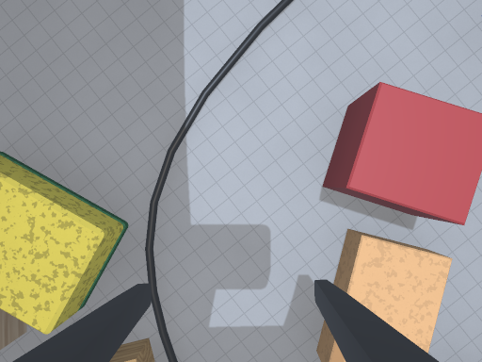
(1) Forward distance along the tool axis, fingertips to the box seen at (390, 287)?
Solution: Approx. 0.9 centimeters
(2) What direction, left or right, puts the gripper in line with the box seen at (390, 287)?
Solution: Right
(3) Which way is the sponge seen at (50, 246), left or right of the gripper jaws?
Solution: Left
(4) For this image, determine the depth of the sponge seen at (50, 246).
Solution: Approx. 13.4 centimeters
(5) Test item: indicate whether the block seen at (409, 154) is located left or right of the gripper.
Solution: Right
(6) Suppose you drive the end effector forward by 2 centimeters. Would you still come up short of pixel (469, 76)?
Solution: Yes
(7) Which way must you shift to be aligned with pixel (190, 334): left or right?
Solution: Left
